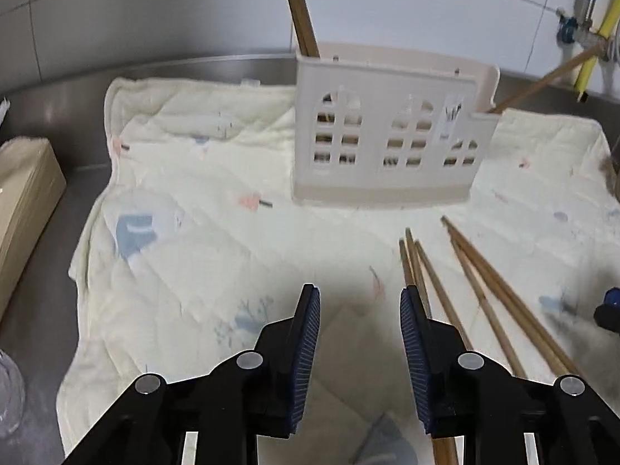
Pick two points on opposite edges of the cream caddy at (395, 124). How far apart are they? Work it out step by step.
Physical span ~ 15.4 cm
Edge pixels: (390, 205), (401, 50)
Span in the image = sqrt((401 - 390)**2 + (205 - 50)**2) = 155 px
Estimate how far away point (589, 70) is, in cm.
43.6
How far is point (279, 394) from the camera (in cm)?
7.1
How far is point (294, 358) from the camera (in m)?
0.081
